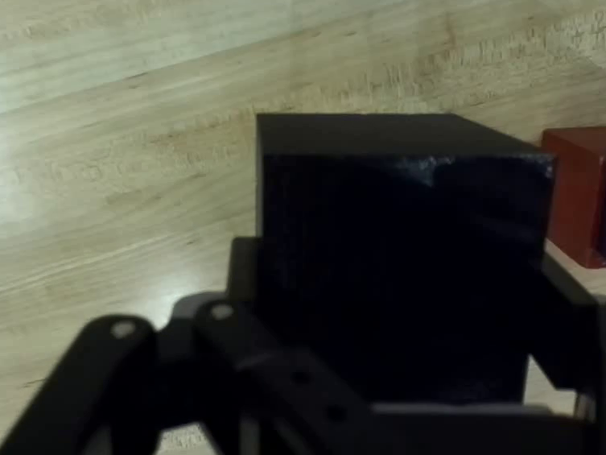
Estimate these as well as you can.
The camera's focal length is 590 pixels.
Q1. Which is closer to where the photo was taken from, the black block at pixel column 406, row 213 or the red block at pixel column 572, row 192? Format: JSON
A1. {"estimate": "black block"}

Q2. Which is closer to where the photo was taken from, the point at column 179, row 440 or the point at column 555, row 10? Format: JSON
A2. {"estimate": "point at column 555, row 10"}

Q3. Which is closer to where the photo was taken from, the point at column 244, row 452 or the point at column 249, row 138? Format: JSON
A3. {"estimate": "point at column 244, row 452"}

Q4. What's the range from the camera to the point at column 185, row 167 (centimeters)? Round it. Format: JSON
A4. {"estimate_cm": 28}

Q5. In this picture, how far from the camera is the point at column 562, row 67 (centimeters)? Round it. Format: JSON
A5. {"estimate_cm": 28}

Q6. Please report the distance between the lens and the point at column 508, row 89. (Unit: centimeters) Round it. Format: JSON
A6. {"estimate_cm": 28}

